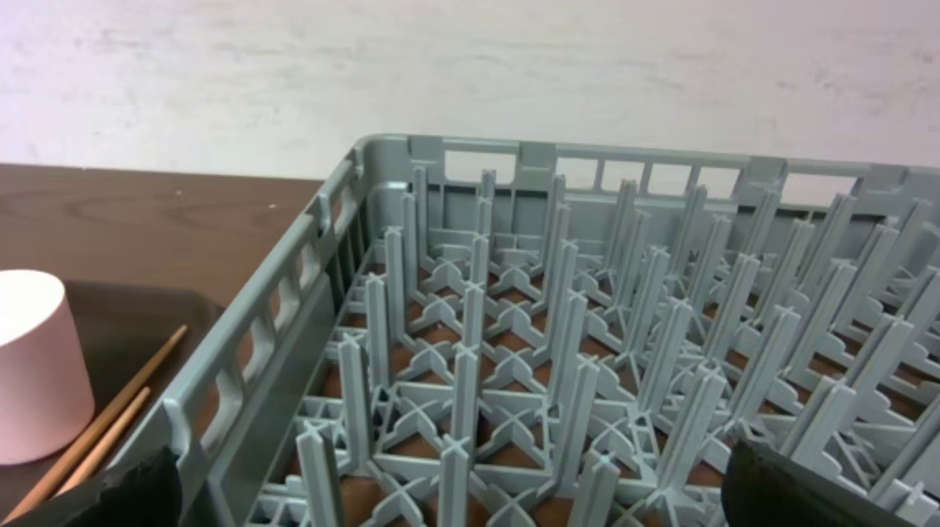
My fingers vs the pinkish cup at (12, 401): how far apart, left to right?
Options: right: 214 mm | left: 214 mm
left: 214 mm
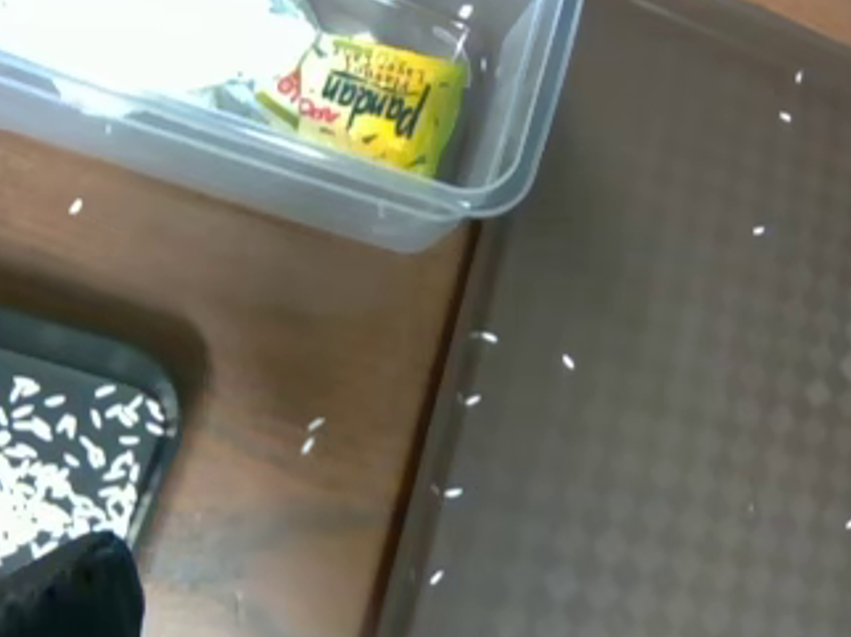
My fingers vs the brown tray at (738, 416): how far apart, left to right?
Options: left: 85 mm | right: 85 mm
right: 85 mm
